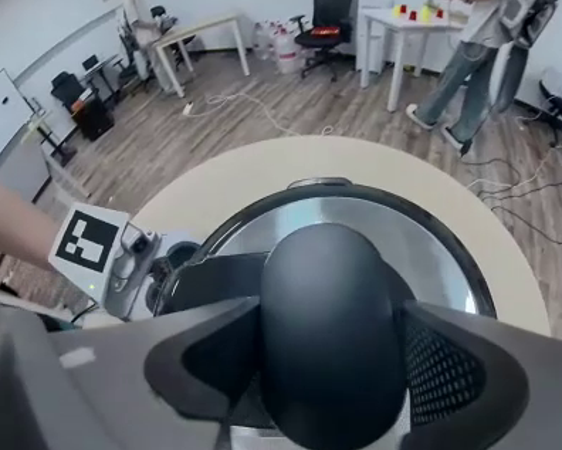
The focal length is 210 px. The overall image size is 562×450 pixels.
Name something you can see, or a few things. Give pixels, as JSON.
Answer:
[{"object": "lid", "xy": [446, 236]}]

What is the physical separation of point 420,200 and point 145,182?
2210mm

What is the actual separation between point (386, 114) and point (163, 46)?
104.44 inches

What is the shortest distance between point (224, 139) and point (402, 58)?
167.5 cm

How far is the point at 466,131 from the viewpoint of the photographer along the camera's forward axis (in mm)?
1109

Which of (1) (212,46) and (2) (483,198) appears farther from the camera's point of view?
(1) (212,46)

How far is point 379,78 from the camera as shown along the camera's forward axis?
191.7 cm

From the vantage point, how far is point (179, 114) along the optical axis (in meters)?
2.387

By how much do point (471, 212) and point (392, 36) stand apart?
8.565 feet

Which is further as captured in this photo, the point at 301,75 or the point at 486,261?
the point at 301,75

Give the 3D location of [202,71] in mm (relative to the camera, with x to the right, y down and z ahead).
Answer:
(-1396, -2417, 2987)

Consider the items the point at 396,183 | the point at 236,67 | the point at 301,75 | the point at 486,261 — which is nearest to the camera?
the point at 486,261

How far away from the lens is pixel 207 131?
2047mm

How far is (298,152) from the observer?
1.771ft

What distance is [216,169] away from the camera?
1.868 feet

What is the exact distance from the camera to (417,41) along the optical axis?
1.538 metres

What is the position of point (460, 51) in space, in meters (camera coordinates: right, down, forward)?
(1.057, -1.072, 0.758)

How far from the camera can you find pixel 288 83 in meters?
2.204
